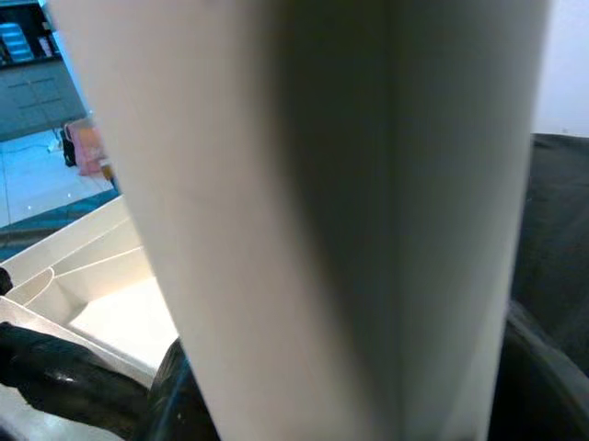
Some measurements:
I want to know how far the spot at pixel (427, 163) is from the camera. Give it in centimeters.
approx. 4.6 cm
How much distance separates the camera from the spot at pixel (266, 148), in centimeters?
approx. 4.2 cm
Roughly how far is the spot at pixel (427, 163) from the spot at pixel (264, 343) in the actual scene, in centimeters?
approx. 3.3 cm
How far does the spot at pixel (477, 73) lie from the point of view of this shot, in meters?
approx. 0.046 m
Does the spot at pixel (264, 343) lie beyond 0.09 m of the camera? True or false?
false
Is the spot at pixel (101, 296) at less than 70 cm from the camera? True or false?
true
